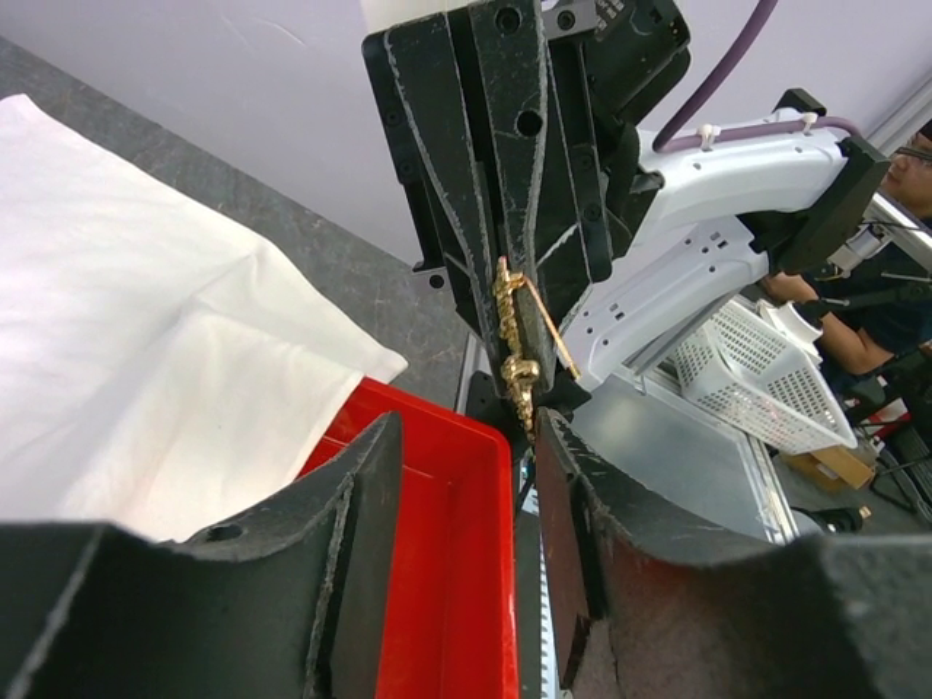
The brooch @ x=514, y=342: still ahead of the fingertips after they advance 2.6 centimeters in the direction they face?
No.
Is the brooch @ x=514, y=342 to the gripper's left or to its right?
Right.
